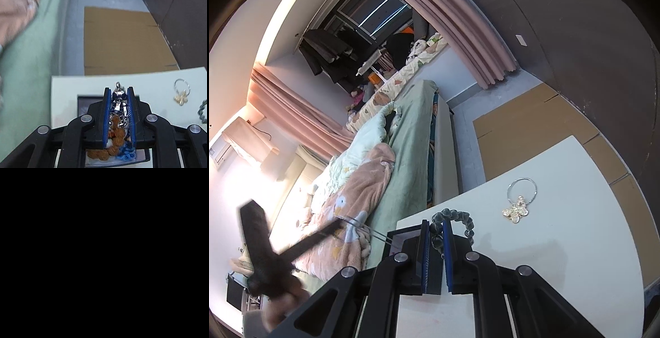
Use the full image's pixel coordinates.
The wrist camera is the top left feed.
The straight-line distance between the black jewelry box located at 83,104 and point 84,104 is 0.2 cm.
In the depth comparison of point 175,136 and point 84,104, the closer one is point 175,136.
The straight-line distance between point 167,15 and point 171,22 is 9.0 cm.
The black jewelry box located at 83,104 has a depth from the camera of 23.2 cm.
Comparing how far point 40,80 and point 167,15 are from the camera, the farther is point 167,15.
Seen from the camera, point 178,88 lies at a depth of 33.1 cm.
